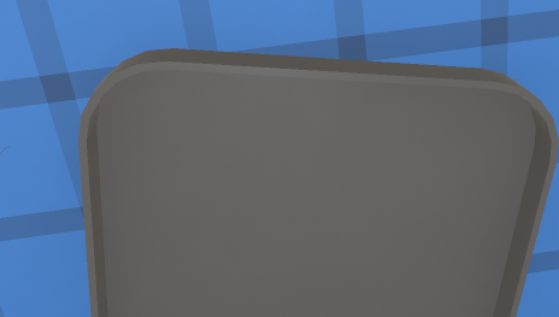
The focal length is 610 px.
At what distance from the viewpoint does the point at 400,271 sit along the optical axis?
259 mm

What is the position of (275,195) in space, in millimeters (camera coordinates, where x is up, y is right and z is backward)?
(-15, -1, -242)

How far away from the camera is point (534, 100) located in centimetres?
21.3

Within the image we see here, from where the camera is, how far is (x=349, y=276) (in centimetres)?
25.9

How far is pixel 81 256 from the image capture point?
0.835 feet

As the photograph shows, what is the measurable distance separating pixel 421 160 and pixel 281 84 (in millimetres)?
63

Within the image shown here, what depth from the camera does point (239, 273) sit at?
257mm

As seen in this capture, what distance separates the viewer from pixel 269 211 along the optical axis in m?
0.245

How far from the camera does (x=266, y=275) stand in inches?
10.15

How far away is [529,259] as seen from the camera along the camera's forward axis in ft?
0.793

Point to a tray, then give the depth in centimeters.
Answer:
(307, 224), 24.8 centimeters

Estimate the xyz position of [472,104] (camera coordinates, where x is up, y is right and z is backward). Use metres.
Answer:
(0.021, 0.074, -0.228)
